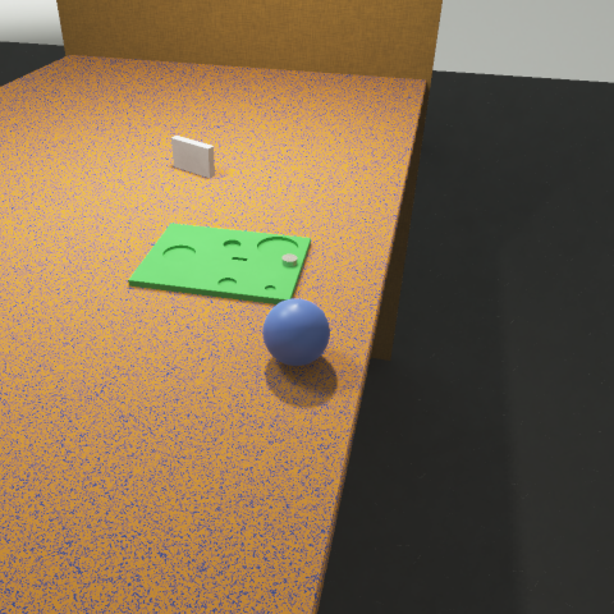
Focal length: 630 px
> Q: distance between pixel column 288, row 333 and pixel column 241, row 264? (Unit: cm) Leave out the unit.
21.1
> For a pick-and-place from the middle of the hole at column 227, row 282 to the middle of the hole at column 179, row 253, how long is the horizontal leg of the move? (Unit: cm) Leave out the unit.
9.5
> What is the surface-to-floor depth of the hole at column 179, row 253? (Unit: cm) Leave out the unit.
0.4
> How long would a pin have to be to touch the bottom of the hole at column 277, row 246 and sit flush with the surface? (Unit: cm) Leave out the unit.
0.5
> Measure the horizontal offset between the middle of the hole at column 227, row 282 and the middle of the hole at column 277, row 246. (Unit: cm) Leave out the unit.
10.6
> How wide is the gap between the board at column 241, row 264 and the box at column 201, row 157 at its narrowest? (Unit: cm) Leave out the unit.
17.6
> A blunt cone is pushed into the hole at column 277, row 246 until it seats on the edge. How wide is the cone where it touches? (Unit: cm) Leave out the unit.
5.4
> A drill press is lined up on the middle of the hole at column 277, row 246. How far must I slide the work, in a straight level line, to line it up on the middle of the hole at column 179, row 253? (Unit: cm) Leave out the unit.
12.7
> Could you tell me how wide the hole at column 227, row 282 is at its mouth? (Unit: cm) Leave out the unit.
2.2
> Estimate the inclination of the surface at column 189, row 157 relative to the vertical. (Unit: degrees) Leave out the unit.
0
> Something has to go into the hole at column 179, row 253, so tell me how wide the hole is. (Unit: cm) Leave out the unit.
4.2
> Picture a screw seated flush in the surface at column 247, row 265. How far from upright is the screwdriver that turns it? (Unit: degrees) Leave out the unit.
2
